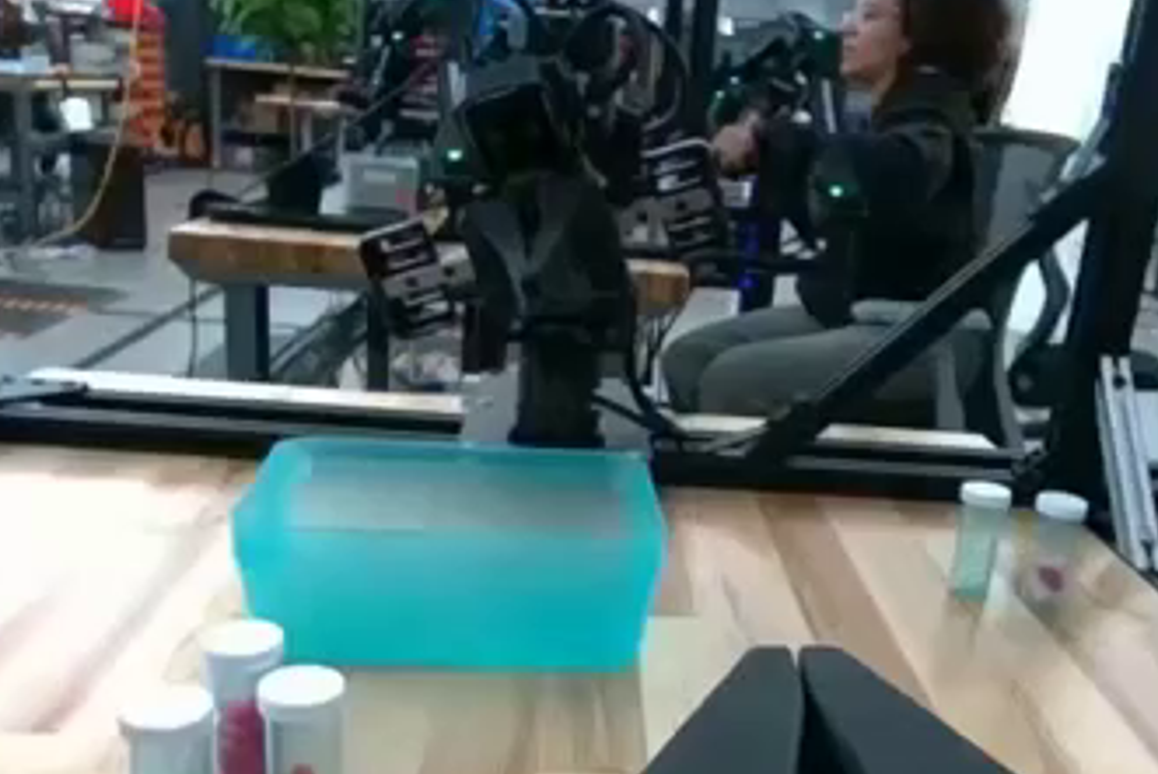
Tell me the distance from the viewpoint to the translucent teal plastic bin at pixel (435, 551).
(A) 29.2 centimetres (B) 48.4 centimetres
B
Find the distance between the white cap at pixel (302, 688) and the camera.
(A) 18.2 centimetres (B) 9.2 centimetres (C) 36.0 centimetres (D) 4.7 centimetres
C
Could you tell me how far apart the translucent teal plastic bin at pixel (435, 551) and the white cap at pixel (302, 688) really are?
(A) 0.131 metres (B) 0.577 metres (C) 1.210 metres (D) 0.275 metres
A
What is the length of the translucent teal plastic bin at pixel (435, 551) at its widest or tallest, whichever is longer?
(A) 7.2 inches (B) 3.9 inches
A
